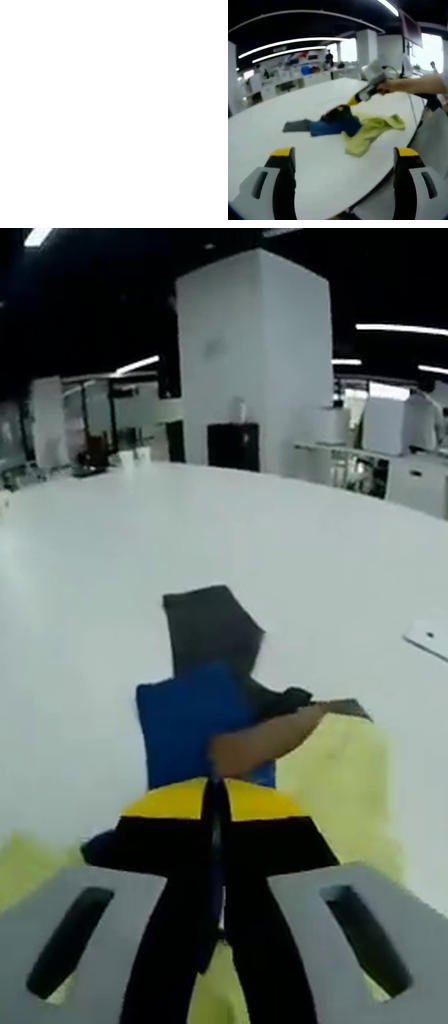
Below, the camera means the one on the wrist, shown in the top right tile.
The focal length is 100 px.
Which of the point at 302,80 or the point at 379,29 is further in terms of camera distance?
the point at 379,29

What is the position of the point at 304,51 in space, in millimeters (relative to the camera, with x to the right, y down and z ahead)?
(-2679, -4535, 6328)

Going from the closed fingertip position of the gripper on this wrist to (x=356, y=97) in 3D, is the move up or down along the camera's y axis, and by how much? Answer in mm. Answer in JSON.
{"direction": "up", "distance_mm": 94}

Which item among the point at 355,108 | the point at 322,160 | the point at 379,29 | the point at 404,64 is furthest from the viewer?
the point at 379,29

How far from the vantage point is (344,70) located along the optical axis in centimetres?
265.9

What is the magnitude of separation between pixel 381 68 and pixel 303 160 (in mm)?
416

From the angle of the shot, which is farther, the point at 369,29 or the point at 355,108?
the point at 369,29

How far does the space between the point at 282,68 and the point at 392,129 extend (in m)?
6.268

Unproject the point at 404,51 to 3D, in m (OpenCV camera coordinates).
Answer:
(0.730, -0.654, 0.752)

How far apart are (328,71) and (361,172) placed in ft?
8.913

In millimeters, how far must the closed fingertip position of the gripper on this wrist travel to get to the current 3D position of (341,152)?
218

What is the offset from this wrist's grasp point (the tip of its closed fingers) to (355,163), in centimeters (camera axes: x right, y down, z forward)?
(4.7, 12.2, 14.8)

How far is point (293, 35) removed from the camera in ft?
11.051

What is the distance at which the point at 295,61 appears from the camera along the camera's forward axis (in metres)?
5.264

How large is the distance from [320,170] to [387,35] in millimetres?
5928

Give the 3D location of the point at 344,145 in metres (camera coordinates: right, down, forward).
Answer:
(0.022, 0.133, 0.347)

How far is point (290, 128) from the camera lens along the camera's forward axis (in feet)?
1.514

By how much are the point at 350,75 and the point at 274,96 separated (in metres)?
2.107

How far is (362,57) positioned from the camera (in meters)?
4.269

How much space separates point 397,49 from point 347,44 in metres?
3.236

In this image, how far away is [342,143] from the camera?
0.356 m

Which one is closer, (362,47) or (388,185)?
(388,185)

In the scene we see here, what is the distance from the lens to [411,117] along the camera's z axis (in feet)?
1.418

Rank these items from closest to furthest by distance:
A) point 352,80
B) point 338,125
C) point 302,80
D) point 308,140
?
1. point 308,140
2. point 338,125
3. point 352,80
4. point 302,80

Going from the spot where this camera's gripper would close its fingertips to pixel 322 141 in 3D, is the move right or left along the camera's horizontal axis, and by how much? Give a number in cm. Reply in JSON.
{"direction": "left", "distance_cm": 6.9}

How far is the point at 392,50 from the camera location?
3795mm

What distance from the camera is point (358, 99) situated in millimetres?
344
